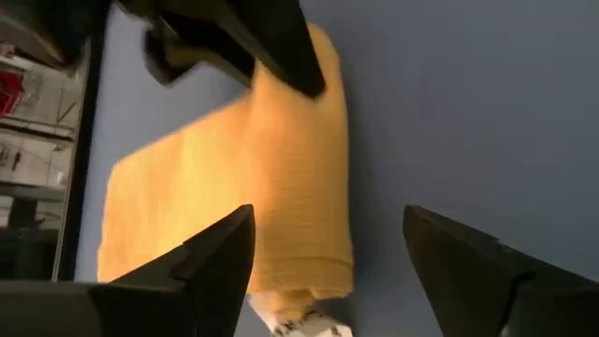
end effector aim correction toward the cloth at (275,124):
Left: 22 millimetres, up: 29 millimetres
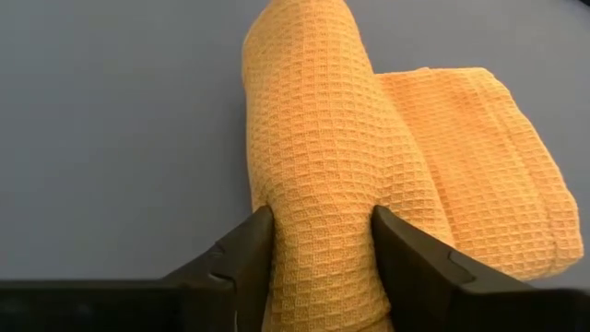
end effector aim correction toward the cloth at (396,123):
Right: 30 millimetres, up: 30 millimetres
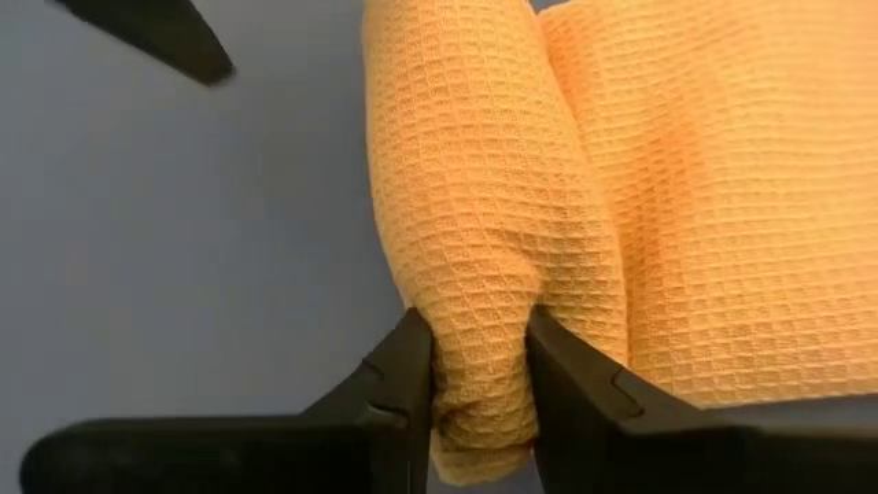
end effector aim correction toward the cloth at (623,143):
Right: 45 millimetres, up: 39 millimetres
